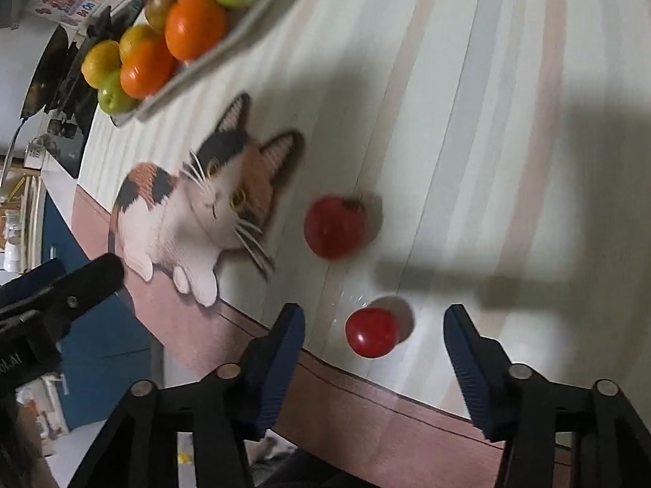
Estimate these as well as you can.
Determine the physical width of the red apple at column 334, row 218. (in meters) Around 0.031 m
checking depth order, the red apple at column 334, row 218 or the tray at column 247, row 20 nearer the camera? The red apple
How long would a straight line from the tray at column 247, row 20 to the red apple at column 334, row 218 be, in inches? Around 7.1 in
